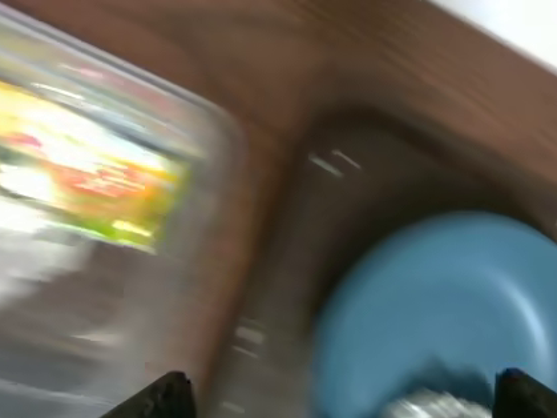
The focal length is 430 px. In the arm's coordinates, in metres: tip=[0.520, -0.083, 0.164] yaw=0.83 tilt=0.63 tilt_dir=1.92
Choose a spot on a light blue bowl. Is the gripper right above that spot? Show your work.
Light blue bowl: pixel (467, 300)
Going straight down, the gripper lands at: (246, 322)
Gap right in the image ≈ 0.145 m
Gap up in the image ≈ 0.012 m
Image right, in the arm's axes = (cos(yaw), sin(yaw)) = (cos(0.83), sin(0.83)) = (0.675, 0.738)
Image up, in the arm's axes = (-sin(yaw), cos(yaw)) = (-0.738, 0.675)
Move = gap right × image right + gap up × image up = 0.145 × (0.675, 0.738) + 0.012 × (-0.738, 0.675) = (0.089, 0.115) m
Goal = tip + move = (0.520, -0.083) + (0.089, 0.115) = (0.609, 0.032) m
Length of the move = √(0.089² + 0.115²) = 0.145 m
Lined up (within 0.02 m)? 0.145 ≥ 0.02, so no
